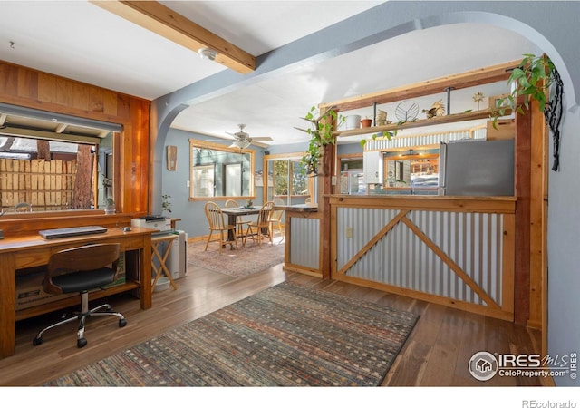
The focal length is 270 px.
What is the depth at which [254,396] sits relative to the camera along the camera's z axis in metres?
1.52

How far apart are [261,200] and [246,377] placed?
20.8 feet

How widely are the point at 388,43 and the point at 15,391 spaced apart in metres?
3.53

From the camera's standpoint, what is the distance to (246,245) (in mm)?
5766

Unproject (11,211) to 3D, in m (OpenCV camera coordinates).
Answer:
(-2.73, 0.08, 2.68)

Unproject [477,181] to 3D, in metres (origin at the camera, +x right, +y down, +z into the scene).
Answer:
(1.88, -0.22, 2.75)

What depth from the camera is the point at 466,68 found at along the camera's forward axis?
9.14ft

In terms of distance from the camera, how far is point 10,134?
8.91ft

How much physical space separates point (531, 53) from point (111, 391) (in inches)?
160

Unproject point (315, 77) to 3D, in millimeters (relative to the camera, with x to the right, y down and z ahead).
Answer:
(293, -1435, 3115)

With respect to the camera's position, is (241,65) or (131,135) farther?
(131,135)

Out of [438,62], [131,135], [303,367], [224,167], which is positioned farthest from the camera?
[224,167]

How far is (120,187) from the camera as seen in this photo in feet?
11.1

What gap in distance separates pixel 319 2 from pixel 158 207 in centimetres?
299

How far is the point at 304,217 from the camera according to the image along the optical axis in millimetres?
3887

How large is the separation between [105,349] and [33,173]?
2137mm

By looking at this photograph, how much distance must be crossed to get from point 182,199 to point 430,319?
5078mm

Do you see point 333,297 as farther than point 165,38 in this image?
Yes

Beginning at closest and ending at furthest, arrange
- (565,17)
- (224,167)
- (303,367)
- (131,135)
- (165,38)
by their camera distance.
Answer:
(565,17)
(303,367)
(165,38)
(131,135)
(224,167)

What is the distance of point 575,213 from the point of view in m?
1.25

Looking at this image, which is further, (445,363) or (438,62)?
(438,62)

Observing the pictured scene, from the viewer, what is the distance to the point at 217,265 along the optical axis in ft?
13.9

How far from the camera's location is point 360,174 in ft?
26.3
